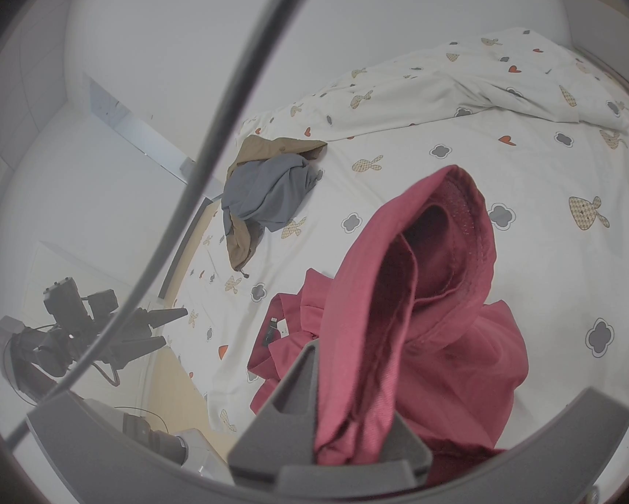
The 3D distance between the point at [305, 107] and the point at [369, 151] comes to 51 cm.
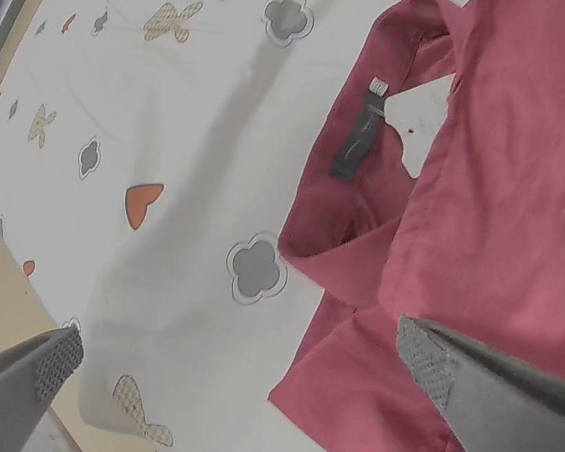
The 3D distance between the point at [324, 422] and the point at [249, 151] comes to 17 cm.
